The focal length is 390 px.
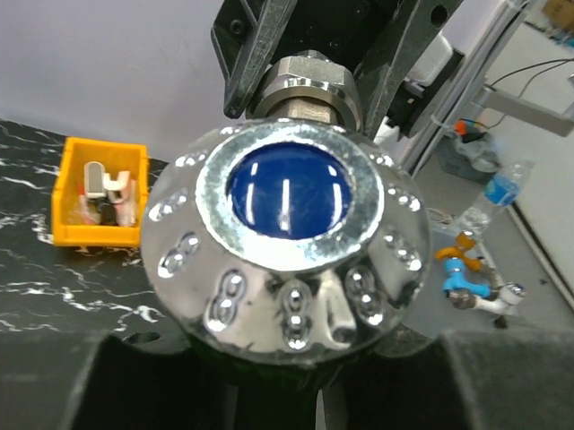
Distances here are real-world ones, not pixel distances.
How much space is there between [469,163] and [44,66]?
9.260ft

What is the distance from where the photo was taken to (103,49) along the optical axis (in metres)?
0.657

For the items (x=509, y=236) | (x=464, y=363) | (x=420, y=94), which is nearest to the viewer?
(x=464, y=363)

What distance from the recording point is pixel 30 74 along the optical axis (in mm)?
687

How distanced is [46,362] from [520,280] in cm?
257.5

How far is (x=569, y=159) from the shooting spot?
242.1cm

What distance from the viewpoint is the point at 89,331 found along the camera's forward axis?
48.3 cm

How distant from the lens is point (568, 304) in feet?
7.120

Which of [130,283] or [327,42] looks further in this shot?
[130,283]

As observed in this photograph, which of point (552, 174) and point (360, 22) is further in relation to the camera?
point (552, 174)

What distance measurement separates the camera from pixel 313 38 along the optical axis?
0.192 m

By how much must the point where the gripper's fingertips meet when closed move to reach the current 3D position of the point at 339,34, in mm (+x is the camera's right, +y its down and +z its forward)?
(27, -108, 41)

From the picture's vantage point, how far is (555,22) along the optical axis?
9.904ft

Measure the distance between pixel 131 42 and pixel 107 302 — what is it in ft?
1.403

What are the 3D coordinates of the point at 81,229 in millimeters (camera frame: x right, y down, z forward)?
(-285, 21, 535)

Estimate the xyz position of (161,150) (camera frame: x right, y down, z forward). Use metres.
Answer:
(-0.253, -0.131, 0.785)

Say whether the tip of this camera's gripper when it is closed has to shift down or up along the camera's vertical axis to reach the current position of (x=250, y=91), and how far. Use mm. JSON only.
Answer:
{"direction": "up", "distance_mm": 61}

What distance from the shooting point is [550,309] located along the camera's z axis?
6.824ft

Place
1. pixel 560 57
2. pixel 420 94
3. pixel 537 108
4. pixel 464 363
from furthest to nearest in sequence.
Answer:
pixel 560 57
pixel 537 108
pixel 420 94
pixel 464 363

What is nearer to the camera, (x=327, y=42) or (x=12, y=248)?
(x=327, y=42)

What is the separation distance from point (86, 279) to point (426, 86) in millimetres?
525

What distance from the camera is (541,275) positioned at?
7.522 feet

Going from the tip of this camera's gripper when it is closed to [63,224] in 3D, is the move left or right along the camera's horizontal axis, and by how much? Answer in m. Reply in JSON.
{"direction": "left", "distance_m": 0.305}

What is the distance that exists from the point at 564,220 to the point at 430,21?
2754 mm

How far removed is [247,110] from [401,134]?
43.7 centimetres

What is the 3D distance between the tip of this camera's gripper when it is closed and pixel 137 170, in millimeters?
561

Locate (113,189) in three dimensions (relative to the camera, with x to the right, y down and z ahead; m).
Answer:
(-0.275, -0.040, 0.614)
